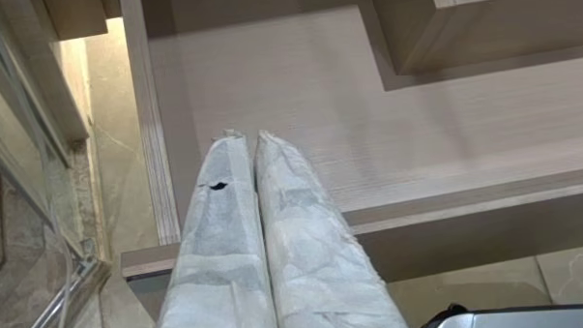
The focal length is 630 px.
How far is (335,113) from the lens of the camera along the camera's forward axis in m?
0.64

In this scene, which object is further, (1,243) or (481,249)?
(1,243)

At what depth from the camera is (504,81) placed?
68.4 cm

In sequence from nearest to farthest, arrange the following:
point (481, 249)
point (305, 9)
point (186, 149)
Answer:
point (481, 249)
point (186, 149)
point (305, 9)

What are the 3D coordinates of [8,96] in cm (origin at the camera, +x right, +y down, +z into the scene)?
(-25.1, -6.0, 52.5)

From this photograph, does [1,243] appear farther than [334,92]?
Yes

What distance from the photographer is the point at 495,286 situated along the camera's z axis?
2.830 ft

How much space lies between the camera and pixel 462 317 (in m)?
0.59

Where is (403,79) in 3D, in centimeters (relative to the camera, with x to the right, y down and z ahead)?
(10.8, -8.5, 66.6)

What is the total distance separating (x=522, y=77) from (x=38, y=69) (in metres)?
0.50

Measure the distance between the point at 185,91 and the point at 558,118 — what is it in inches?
14.72

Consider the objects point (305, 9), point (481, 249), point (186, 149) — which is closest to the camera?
point (481, 249)

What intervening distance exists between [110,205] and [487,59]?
49.9 centimetres

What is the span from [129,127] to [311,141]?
35.4cm

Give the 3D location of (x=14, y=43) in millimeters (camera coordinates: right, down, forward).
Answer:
(-267, -116, 571)

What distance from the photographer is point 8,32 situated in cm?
55.0

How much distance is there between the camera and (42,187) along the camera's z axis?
1.927 ft

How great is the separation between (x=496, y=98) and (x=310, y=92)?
188 millimetres

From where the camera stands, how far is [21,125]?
56.8cm

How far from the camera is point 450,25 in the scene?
0.60m

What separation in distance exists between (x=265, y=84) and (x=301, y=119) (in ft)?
0.17

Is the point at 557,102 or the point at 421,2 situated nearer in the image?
the point at 421,2

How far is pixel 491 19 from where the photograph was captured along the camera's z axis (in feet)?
2.01
